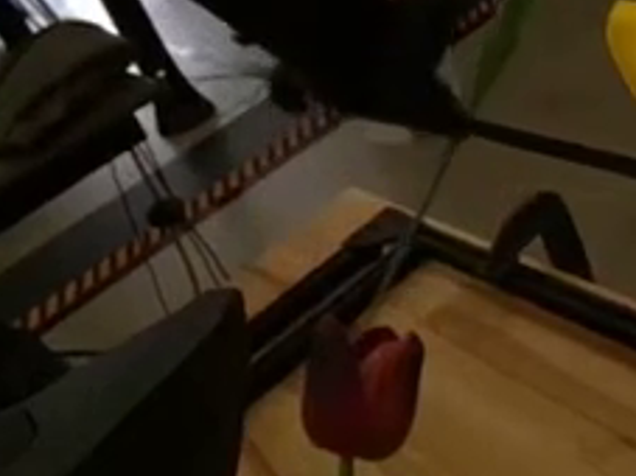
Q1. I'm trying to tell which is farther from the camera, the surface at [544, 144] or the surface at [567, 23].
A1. the surface at [567, 23]

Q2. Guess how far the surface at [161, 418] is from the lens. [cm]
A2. about 8 cm

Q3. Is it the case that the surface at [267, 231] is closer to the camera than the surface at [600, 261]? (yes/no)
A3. no

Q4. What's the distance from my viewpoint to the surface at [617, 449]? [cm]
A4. about 58 cm

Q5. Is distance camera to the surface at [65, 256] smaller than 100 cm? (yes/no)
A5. no

